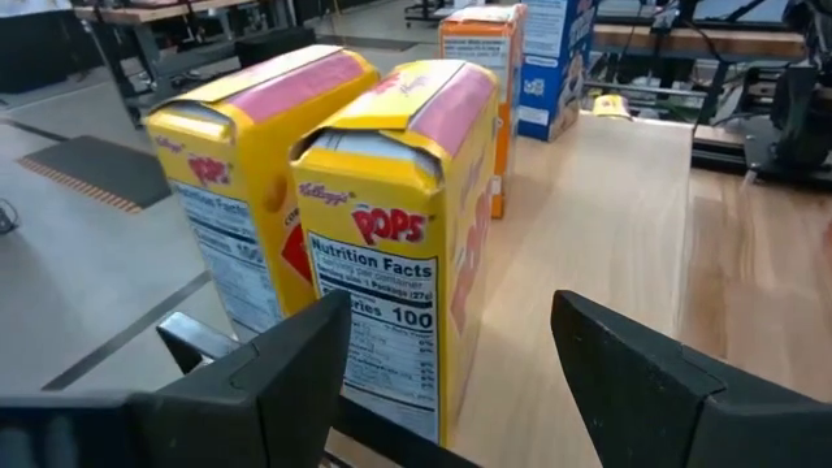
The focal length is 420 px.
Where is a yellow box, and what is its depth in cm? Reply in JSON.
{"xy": [394, 163], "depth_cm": 8.8}
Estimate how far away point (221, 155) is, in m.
0.113
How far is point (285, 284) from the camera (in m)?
0.138
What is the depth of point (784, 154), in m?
0.579
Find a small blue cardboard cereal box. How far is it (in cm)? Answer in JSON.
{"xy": [550, 57], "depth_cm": 33.9}
